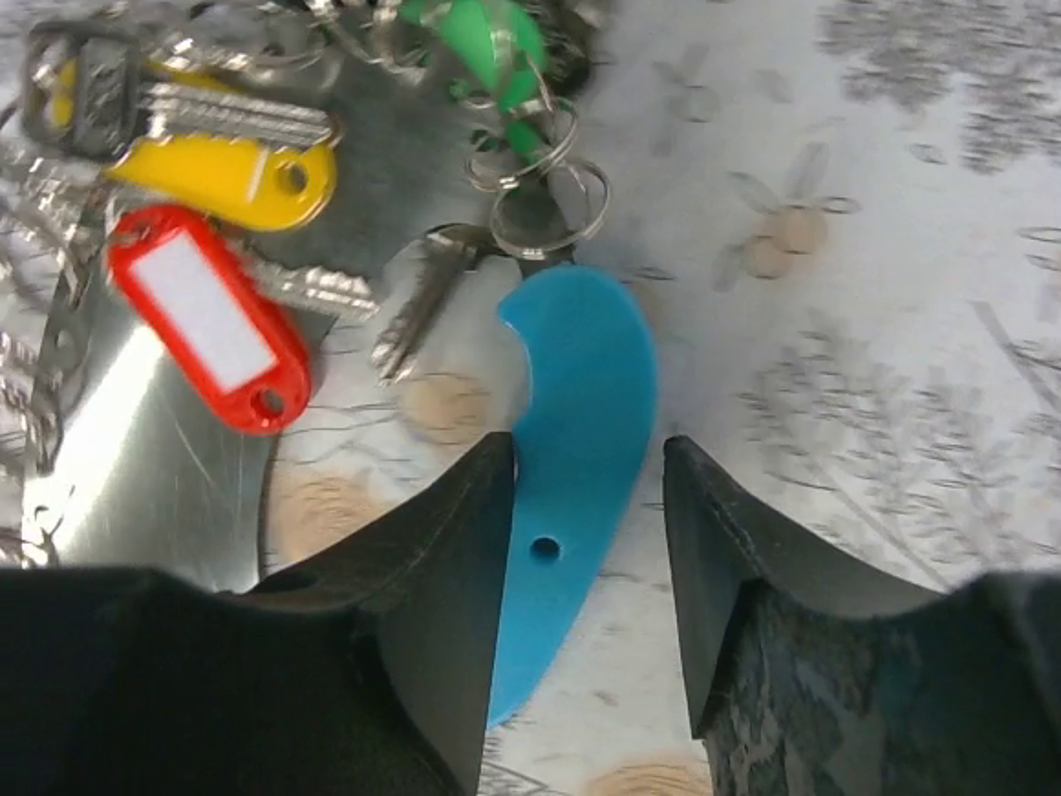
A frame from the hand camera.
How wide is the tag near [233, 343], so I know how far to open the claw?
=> That'd be about 2.1cm.
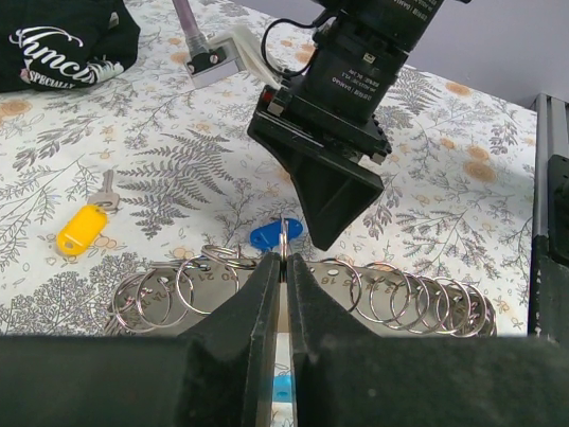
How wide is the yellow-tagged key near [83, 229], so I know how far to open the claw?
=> That'd be about 2.3cm.
